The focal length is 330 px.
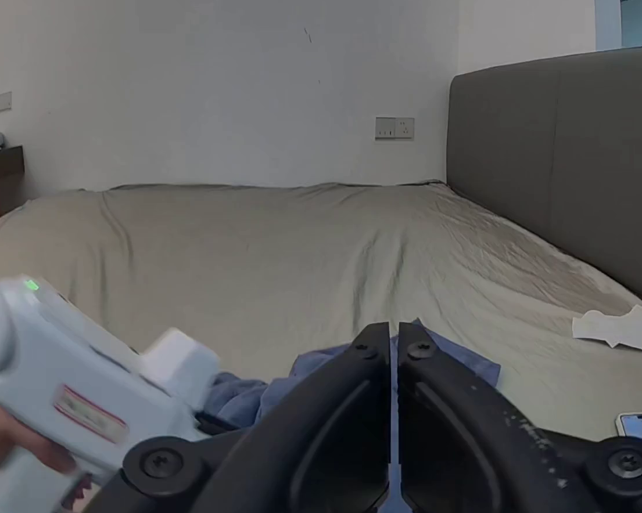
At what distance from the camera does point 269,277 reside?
27.17 inches

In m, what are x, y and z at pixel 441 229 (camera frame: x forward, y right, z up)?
(0.889, 0.340, 0.071)

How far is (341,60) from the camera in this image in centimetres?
121.3

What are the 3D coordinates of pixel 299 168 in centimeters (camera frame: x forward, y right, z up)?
(141.1, -10.1, 37.7)

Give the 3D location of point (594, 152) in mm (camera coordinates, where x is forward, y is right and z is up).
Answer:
(501, 571, 198)

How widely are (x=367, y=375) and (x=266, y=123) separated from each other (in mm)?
1395

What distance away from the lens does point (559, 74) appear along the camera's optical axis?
550 mm

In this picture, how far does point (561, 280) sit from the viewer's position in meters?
0.560

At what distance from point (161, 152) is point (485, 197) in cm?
137.6

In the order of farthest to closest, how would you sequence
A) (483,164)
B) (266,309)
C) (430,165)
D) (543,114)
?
1. (430,165)
2. (483,164)
3. (543,114)
4. (266,309)

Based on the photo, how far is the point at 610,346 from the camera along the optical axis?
0.364 meters

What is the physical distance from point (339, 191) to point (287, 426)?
1301 millimetres

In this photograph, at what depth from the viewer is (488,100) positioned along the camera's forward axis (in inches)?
35.66

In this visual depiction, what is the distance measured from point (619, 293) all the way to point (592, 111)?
0.396 meters

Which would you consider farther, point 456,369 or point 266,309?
point 266,309

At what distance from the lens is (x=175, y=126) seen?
132.0cm

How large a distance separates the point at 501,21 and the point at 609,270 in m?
0.924

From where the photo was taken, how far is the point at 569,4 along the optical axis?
1.623ft

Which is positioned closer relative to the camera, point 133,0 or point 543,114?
point 543,114

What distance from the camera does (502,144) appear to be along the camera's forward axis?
87.3 cm

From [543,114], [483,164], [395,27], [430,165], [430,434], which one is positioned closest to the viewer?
[430,434]

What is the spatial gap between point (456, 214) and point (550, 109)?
1.521ft

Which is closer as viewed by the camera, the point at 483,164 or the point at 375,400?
the point at 375,400
